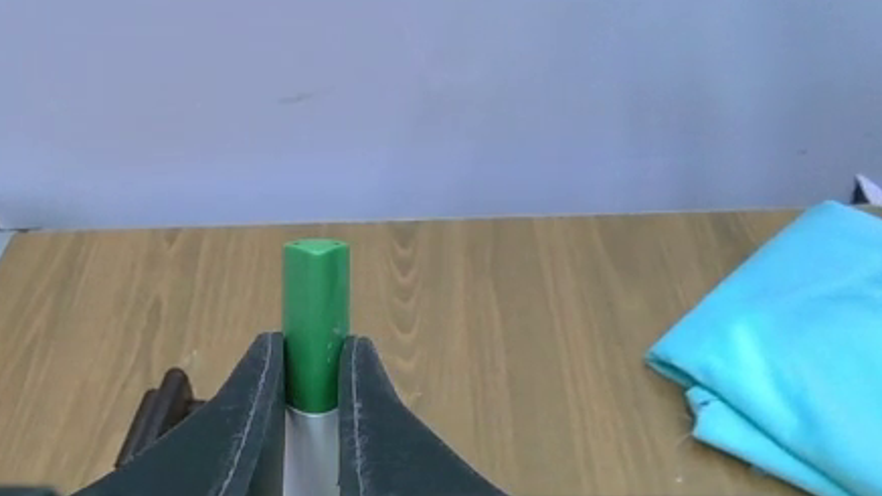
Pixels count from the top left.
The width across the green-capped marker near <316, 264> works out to 0.011 m.
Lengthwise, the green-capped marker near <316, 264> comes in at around 0.030 m.
